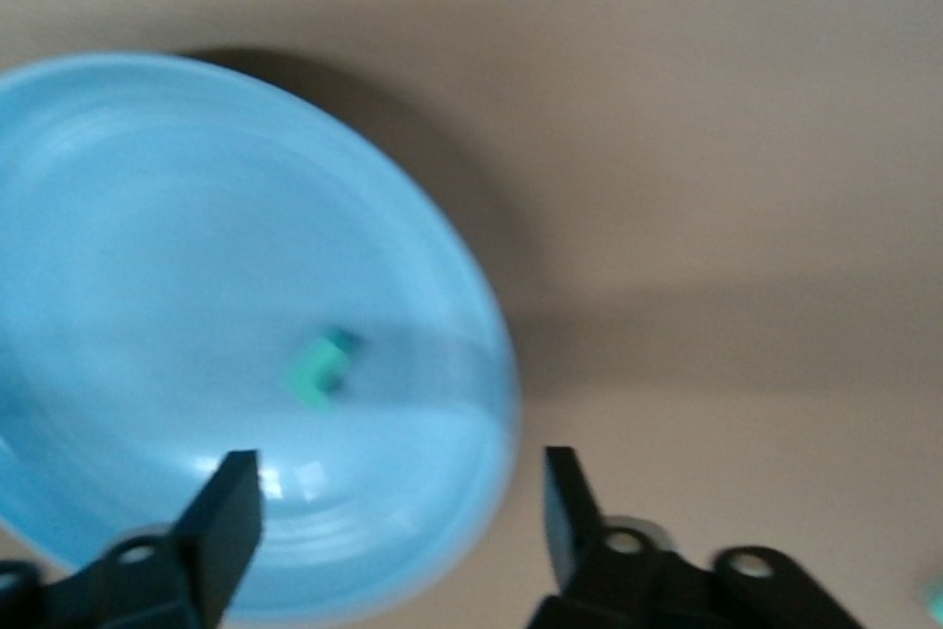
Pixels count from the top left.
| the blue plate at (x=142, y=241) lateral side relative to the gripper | Left |
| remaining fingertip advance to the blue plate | 4.6 cm |
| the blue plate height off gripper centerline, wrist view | Up 5.4 cm |
